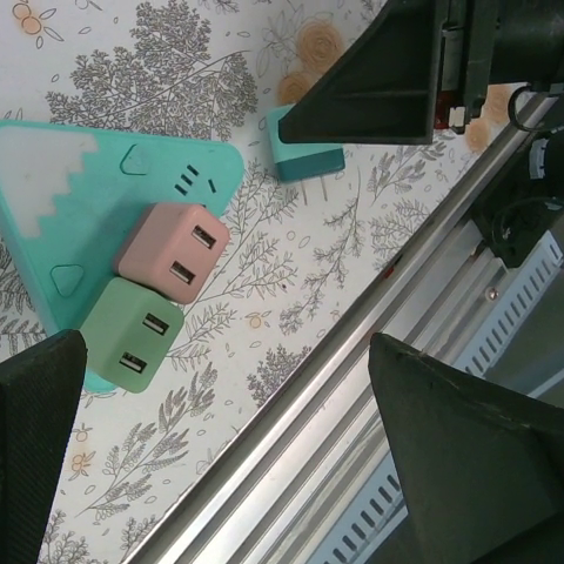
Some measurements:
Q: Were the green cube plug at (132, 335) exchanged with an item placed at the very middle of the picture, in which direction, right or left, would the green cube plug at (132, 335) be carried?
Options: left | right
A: right
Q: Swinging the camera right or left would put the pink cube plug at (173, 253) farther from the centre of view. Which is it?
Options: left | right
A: right
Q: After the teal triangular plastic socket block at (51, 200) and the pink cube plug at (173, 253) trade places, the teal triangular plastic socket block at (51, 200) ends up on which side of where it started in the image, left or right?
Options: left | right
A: right
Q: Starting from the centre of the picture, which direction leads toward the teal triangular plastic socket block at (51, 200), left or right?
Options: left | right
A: left
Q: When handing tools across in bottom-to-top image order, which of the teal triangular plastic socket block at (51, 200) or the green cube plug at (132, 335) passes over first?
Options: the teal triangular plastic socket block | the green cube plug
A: the green cube plug
